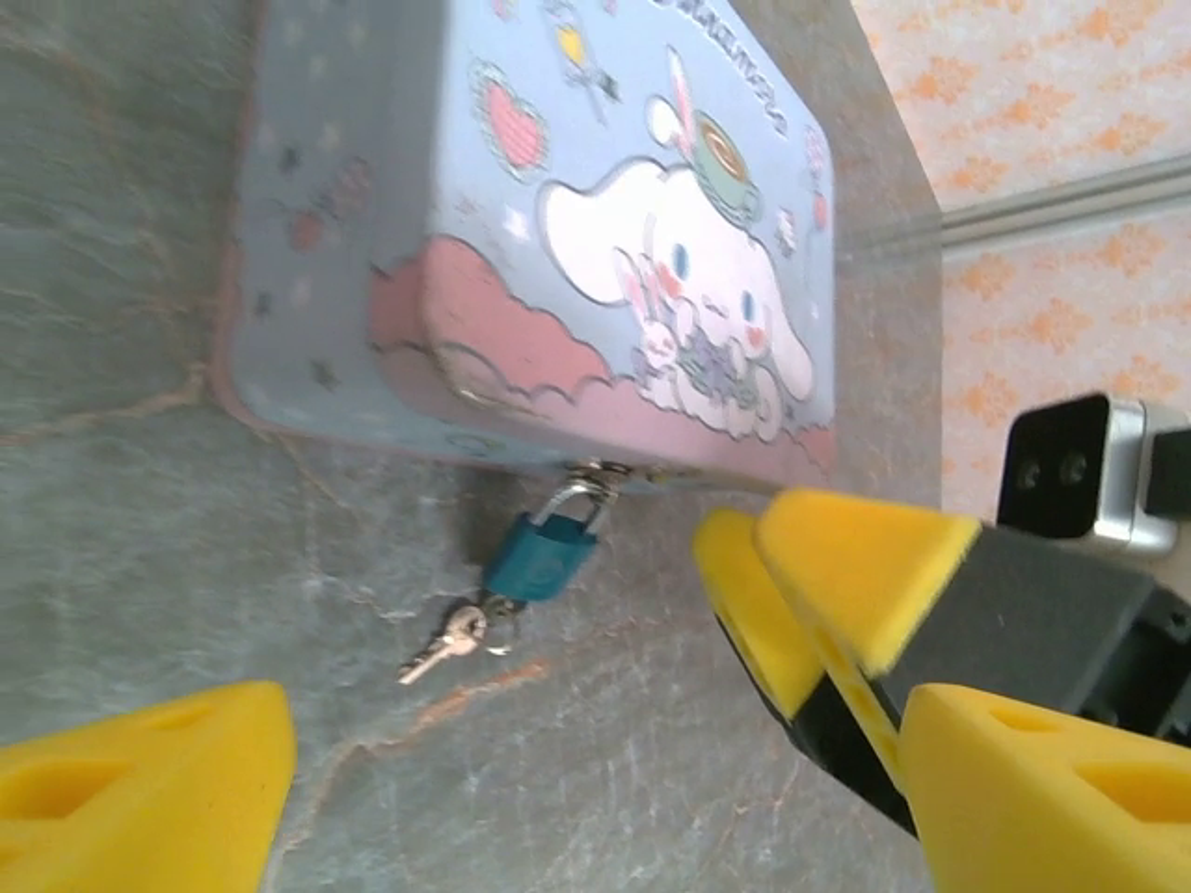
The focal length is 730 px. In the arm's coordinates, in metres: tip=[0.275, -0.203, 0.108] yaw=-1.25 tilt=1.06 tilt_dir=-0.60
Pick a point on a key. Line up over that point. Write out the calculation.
Key: at (447, 646)
Spot straight below the gripper: (211, 648)
Error right in the picture ≈ 0.065 m
Error up in the picture ≈ -0.008 m
Picture right, in the arm's axes = (cos(yaw), sin(yaw)) = (cos(-1.25), sin(-1.25)) = (0.315, -0.949)
Picture up, in the arm's axes = (-sin(yaw), cos(yaw)) = (0.949, 0.315)
Move = error right × picture right + error up × picture up = 0.065 × (0.315, -0.949) + (-0.008) × (0.949, 0.315) = (0.013, -0.064) m
Goal = tip + move = (0.275, -0.203) + (0.013, -0.064) = (0.288, -0.267) m
Length of the move = √(0.013² + (-0.064)²) = 0.065 m
Lined up to begin with (within 0.02 m)? 0.065 ≥ 0.02, so no
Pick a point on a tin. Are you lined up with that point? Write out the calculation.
Tin: at (559, 224)
Spot straight below the gripper: (211, 648)
Error right in the picture ≈ 0.021 m
Error up in the picture ≈ 0.079 m
Picture right, in the arm's axes = (cos(yaw), sin(yaw)) = (cos(-1.25), sin(-1.25)) = (0.315, -0.949)
Picture up, in the arm's axes = (-sin(yaw), cos(yaw)) = (0.949, 0.315)
Move = error right × picture right + error up × picture up = 0.021 × (0.315, -0.949) + 0.079 × (0.949, 0.315) = (0.082, 0.005) m
Goal = tip + move = (0.275, -0.203) + (0.082, 0.005) = (0.357, -0.198) m
Length of the move = √(0.082² + 0.005²) = 0.082 m
Lined up (within 0.02 m)? 0.082 ≥ 0.02, so no
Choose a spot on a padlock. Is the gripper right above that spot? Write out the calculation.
Padlock: at (542, 557)
Spot straight below the gripper: (211, 648)
Error right in the picture ≈ 0.072 m
Error up in the picture ≈ 0.017 m
Picture right, in the arm's axes = (cos(yaw), sin(yaw)) = (cos(-1.25), sin(-1.25)) = (0.315, -0.949)
Picture up, in the arm's axes = (-sin(yaw), cos(yaw)) = (0.949, 0.315)
Move = error right × picture right + error up × picture up = 0.072 × (0.315, -0.949) + 0.017 × (0.949, 0.315) = (0.039, -0.063) m
Goal = tip + move = (0.275, -0.203) + (0.039, -0.063) = (0.314, -0.266) m
Length of the move = √(0.039² + (-0.063)²) = 0.074 m
Lined up (within 0.02 m)? 0.074 ≥ 0.02, so no
